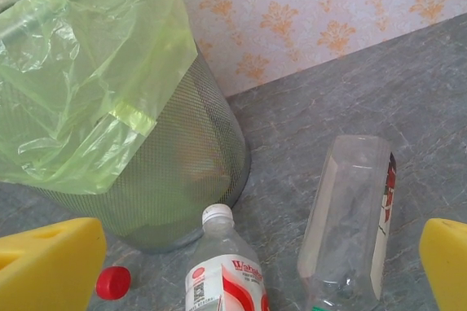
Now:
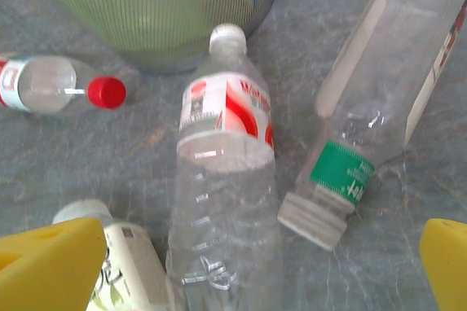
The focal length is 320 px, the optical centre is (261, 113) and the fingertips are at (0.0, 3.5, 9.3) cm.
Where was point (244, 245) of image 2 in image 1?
out of view
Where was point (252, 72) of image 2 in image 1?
[241, 246]
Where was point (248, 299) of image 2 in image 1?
out of view
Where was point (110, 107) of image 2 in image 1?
[117, 298]
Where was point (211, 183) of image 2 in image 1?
out of view
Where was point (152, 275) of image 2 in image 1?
out of view
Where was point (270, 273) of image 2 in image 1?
out of view
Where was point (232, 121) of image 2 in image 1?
[231, 303]
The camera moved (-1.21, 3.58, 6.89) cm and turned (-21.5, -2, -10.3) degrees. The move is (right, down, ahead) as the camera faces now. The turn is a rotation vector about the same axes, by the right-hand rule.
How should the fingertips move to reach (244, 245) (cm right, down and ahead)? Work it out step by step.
Match in image 1: out of view, so can't triangulate
Depth ~ 20.0 cm
Right of the camera = (x - centre x) * depth / focal length = (244 - 261) * 20.0 / 320 = -1.1 cm
Down from the camera = (y - centre y) * depth / focal length = (245 - 113) * 20.0 / 320 = 8.2 cm
Offset = (right, down, depth) - fingertips = (-1.1, 8.2, 20.0) - (0.0, 3.5, 9.3) = (-1.1, 4.7, 10.7) cm
Is that point where the fingertips would close? no
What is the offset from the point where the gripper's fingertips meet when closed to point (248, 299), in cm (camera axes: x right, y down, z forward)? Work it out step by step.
Match in image 1: out of view, so can't triangulate
Depth ~ 19.4 cm
Right of the camera = (x - centre x) * depth / focal length = (248 - 261) * 19.4 / 320 = -0.8 cm
Down from the camera = (y - centre y) * depth / focal length = (299 - 113) * 19.4 / 320 = 11.3 cm
Offset = (right, down, depth) - fingertips = (-0.8, 11.3, 19.4) - (0.0, 3.5, 9.3) = (-0.8, 7.8, 10.1) cm
Is that point where the fingertips would close? no
